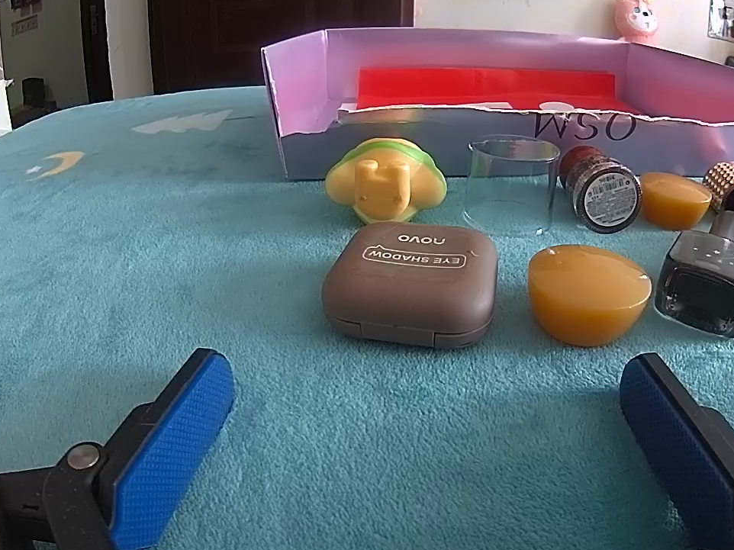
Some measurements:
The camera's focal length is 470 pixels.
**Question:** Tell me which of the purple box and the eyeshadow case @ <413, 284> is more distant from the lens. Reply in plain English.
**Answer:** Comparing how far the purple box and the eyeshadow case @ <413, 284> are from the camera, the farther is the purple box.

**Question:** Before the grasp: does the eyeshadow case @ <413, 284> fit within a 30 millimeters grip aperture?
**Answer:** no

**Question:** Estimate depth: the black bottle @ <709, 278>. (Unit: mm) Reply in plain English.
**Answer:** The camera sees the black bottle @ <709, 278> at a depth of 122 millimeters.

